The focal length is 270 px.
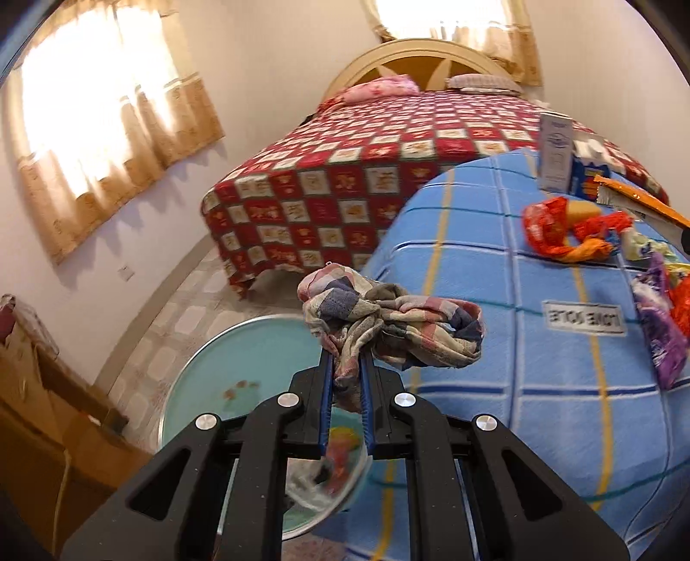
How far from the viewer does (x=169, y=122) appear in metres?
1.218

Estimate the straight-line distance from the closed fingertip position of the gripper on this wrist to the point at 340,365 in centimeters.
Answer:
2.8

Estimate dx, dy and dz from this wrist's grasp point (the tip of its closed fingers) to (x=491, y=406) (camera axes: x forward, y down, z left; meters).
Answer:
(0.007, 0.043, -0.093)

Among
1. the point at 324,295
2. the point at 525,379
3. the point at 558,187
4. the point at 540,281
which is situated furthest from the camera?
the point at 558,187

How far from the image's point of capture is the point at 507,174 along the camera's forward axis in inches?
14.14

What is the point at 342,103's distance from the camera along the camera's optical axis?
1748 millimetres

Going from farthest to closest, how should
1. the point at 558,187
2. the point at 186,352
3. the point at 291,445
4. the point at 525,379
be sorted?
the point at 186,352, the point at 558,187, the point at 525,379, the point at 291,445

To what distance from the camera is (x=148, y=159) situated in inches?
43.86

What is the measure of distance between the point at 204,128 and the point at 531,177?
2.021 metres

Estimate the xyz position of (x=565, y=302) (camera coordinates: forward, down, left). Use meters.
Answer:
(0.178, 0.017, -0.197)

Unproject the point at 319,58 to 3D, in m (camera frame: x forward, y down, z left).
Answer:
(1.853, -2.150, 0.248)

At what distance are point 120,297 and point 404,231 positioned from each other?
1611mm

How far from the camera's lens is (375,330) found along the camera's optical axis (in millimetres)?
116

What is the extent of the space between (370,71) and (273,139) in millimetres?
1184

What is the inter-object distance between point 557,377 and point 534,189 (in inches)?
12.57

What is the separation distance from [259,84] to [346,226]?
2.331 m

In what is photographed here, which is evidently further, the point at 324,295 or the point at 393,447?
the point at 324,295

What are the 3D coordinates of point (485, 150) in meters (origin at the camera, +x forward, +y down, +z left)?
(0.513, -0.317, -0.334)

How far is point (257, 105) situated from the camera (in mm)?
2056

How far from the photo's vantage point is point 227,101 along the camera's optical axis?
5.569 feet

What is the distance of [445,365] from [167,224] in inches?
72.32

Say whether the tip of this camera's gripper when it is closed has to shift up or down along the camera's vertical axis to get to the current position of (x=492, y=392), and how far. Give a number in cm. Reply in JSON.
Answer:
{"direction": "down", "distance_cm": 3.6}

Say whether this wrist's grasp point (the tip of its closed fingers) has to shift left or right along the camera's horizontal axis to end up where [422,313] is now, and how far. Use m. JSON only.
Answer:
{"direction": "right", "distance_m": 0.035}

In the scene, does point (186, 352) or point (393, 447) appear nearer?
point (393, 447)

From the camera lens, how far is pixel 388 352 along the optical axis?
12.2 centimetres

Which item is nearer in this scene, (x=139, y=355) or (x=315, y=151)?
(x=315, y=151)

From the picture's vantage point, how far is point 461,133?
0.588 meters
